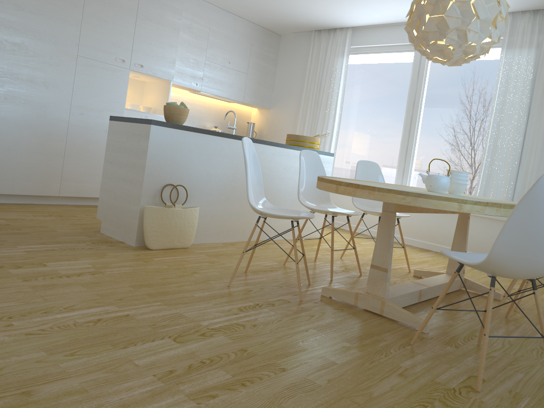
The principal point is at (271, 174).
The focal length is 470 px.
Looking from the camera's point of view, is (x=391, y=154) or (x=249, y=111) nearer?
(x=391, y=154)

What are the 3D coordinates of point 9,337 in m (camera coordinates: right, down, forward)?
(-0.96, 0.60, 1.73)

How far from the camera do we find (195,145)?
3.78 metres

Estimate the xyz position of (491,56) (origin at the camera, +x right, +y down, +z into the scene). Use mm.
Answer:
(2473, -1332, 5293)

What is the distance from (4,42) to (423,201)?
3.98 m

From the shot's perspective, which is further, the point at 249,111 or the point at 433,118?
the point at 249,111

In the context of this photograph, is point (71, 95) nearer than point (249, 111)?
Yes

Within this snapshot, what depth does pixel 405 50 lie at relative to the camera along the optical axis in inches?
235

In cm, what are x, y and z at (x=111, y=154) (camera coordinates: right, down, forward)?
(-129, -16, 378)

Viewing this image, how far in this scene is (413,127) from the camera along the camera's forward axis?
581 cm

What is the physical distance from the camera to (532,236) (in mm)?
1849

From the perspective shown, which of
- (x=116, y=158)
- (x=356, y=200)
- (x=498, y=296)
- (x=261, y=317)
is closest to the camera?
(x=261, y=317)

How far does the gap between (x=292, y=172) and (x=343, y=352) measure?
2.82 m

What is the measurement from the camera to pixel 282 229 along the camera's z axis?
15.6 ft

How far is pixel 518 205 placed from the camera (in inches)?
71.4

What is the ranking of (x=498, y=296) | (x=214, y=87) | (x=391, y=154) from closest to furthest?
(x=498, y=296)
(x=391, y=154)
(x=214, y=87)

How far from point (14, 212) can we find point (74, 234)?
3.04ft

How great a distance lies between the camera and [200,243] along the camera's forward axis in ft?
13.0

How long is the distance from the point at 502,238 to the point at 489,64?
407cm

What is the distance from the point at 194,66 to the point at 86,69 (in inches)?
62.3

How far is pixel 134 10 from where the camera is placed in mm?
5187

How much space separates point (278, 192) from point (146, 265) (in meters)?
1.87

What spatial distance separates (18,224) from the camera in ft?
12.0
